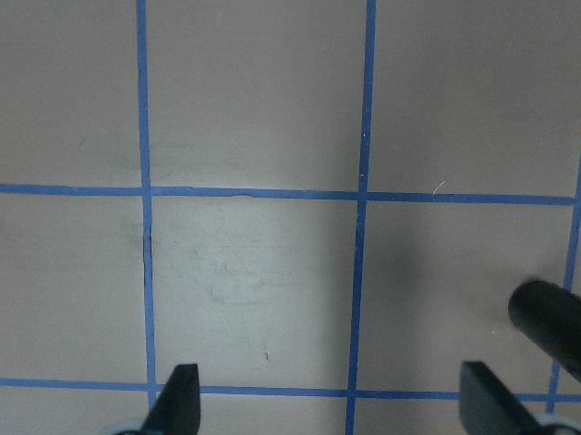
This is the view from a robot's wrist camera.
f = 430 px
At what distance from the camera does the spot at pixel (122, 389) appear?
51.9 centimetres

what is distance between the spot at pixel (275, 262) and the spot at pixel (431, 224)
18.1 centimetres

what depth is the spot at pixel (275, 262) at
49.0 centimetres

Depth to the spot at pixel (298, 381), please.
51.3 centimetres

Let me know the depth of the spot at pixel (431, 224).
47.9 centimetres

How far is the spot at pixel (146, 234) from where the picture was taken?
48.7 centimetres

